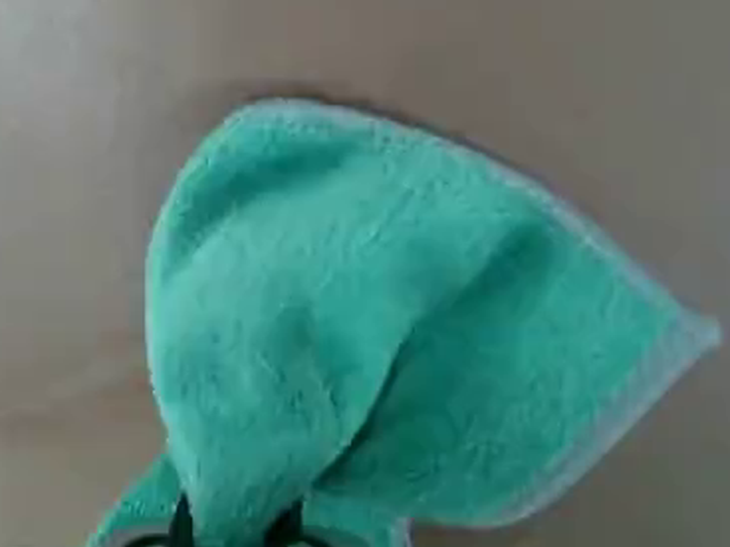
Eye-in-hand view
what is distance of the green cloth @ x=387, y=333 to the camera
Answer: 6.0 in.
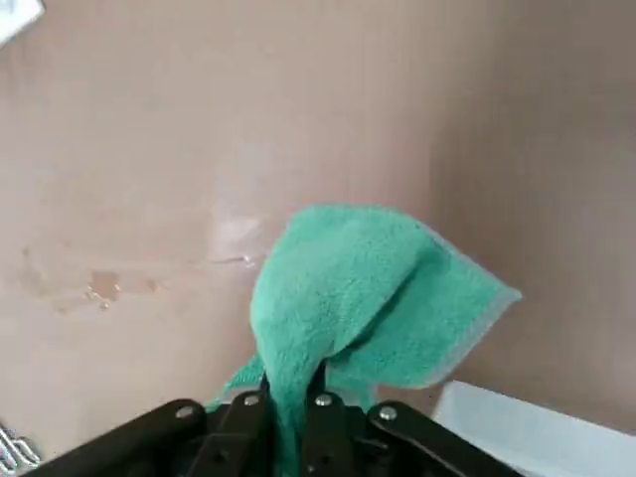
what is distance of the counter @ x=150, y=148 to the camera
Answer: 14.4 in.
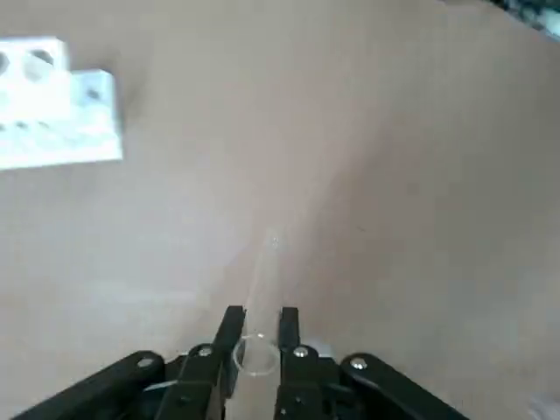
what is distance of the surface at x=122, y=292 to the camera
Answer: 16.5 in.
